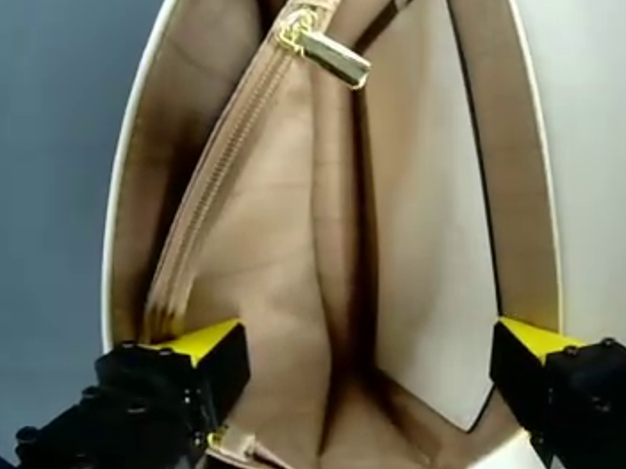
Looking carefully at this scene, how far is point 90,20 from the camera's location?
14.0cm

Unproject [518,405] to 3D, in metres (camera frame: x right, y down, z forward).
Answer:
(0.052, 0.048, 0.083)

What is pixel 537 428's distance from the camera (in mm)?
70

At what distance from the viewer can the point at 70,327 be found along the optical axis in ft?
0.49

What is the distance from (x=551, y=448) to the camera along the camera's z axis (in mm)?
62

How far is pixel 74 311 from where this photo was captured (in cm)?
15.1

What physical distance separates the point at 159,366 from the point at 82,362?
0.12 meters

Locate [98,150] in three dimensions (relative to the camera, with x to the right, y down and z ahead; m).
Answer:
(-0.099, -0.034, 0.151)

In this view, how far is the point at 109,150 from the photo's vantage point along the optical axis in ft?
0.50

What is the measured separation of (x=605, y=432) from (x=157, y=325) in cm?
10.5

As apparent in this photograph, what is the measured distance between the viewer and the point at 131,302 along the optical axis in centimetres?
9.0

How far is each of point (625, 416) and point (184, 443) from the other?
0.09 m

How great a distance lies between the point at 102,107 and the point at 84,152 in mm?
22

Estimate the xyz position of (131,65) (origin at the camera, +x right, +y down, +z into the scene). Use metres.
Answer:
(-0.089, -0.075, 0.151)

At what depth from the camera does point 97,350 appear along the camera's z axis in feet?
0.51

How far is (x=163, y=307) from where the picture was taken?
0.303 feet

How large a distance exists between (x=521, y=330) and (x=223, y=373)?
0.266 ft
